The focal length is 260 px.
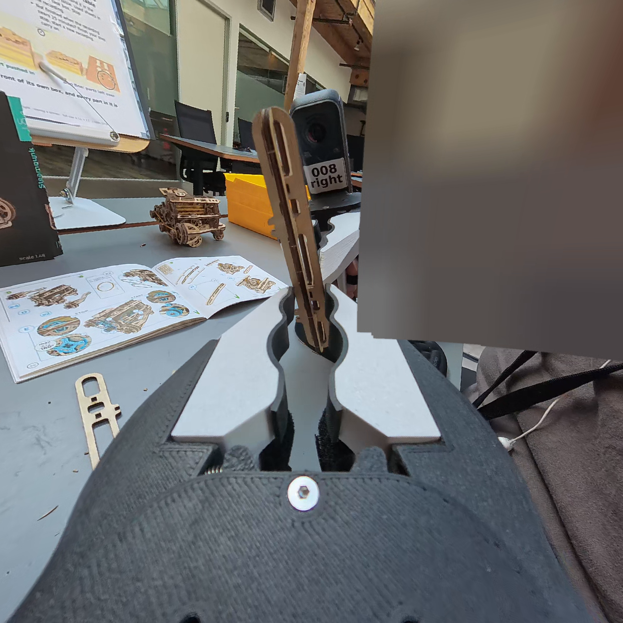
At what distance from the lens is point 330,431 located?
0.258 feet

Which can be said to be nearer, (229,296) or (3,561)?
(3,561)

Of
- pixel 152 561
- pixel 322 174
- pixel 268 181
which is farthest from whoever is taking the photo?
pixel 322 174

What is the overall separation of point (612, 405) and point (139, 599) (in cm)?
26.6

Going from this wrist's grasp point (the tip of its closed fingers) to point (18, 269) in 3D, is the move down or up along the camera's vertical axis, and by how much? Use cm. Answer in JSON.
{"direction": "up", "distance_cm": 3.4}

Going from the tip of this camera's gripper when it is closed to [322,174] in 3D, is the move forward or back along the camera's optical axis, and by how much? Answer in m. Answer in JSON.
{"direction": "forward", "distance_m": 0.103}

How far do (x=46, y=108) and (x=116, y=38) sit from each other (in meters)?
0.167

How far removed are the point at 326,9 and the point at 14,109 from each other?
23.067 ft

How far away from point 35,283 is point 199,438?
35.0 cm

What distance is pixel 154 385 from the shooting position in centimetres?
21.6

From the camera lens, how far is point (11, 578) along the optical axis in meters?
0.118

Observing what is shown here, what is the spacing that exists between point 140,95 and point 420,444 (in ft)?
2.025

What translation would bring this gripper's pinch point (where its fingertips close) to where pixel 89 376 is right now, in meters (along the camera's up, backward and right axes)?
(-0.066, -0.054, -0.175)

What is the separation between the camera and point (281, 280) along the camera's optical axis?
428mm

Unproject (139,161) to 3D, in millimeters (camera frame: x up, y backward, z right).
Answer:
(2408, -4203, -2763)

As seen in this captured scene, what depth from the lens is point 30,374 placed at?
0.198 metres

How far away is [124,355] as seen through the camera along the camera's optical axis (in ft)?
0.771

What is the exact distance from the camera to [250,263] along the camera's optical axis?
0.455 meters

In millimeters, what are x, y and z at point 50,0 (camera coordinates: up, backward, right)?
(396, -333, -332)

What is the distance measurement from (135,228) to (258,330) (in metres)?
0.504

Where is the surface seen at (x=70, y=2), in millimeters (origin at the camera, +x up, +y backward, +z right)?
(412, -348, -321)

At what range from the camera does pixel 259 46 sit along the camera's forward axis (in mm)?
4716

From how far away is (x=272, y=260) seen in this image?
0.489m

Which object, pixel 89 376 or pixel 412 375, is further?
pixel 89 376

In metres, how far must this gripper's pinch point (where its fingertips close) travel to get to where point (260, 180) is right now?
0.640

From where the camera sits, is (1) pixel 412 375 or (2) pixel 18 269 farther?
(2) pixel 18 269

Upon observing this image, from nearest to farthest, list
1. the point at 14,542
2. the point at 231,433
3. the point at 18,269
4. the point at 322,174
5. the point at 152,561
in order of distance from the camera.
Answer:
the point at 152,561
the point at 231,433
the point at 14,542
the point at 322,174
the point at 18,269
